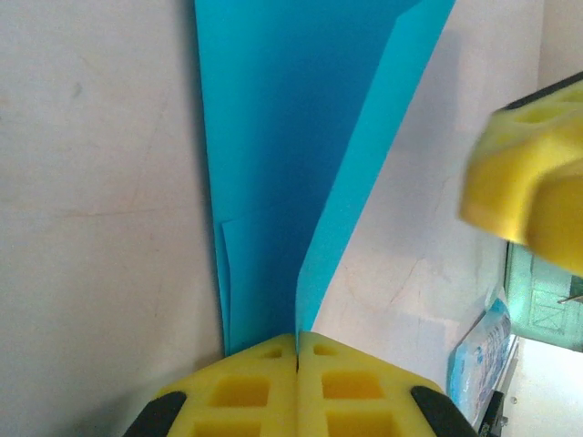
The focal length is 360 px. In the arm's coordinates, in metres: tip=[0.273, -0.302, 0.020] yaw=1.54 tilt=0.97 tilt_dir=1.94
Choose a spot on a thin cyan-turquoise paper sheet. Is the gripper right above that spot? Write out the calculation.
Thin cyan-turquoise paper sheet: pixel (311, 82)
Where the gripper would land: (278, 344)
Error right in the picture: about -0.003 m
Error up in the picture: about 0.066 m
Picture right, in the arm's axes = (cos(yaw), sin(yaw)) = (cos(1.54), sin(1.54)) = (0.031, 1.000)
Picture up, in the arm's axes = (-sin(yaw), cos(yaw)) = (-1.000, 0.031)
Move = error right * picture right + error up * picture up = -0.003 * (0.031, 1.000) + 0.066 * (-1.000, 0.031) = (-0.066, -0.001) m
Target = tip + move = (0.273, -0.302) + (-0.066, -0.001) = (0.207, -0.303) m
Distance to move = sqrt((-0.066)^2 + (-0.001)^2) = 0.066 m
Lined up (within 0.02 m)? 0.066 >= 0.02, so no
